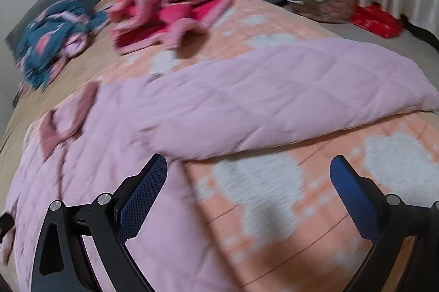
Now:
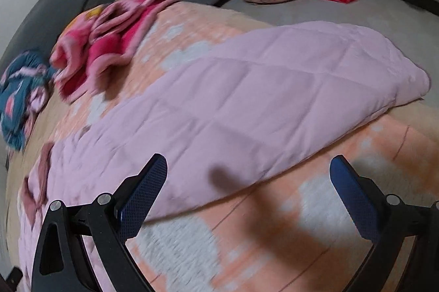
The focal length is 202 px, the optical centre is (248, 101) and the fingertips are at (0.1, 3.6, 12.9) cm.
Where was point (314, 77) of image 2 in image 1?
[378, 76]
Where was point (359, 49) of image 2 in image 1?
[404, 69]
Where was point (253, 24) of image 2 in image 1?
[330, 33]
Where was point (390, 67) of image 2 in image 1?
[422, 84]
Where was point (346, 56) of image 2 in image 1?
[396, 71]
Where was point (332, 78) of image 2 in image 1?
[389, 79]
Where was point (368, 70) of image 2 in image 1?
[409, 81]
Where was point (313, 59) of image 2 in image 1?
[377, 66]
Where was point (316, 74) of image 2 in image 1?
[379, 75]
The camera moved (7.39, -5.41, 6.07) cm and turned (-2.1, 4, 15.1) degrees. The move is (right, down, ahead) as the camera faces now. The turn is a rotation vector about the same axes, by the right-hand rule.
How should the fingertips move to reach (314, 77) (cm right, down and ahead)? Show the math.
Same point in image 1: (378, 76)
Lens distortion: too large to triangulate
Depth: about 15.4 cm
Right of the camera: about 5.3 cm
Down from the camera: about -1.8 cm
Offset = (right, down, depth) - fingertips = (5.3, -1.8, 15.4) - (0.1, 3.6, 12.9) = (5.2, -5.4, 2.5) cm
Would the fingertips close on that exact spot? no
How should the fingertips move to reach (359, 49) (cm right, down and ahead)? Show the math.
Same point in image 1: (404, 69)
Lens distortion: too large to triangulate
Depth: about 15.7 cm
Right of the camera: about 9.9 cm
Down from the camera: about -4.6 cm
Offset = (right, down, depth) - fingertips = (9.9, -4.6, 15.7) - (0.1, 3.6, 12.9) = (9.8, -8.2, 2.8) cm
Would the fingertips close on that exact spot? no
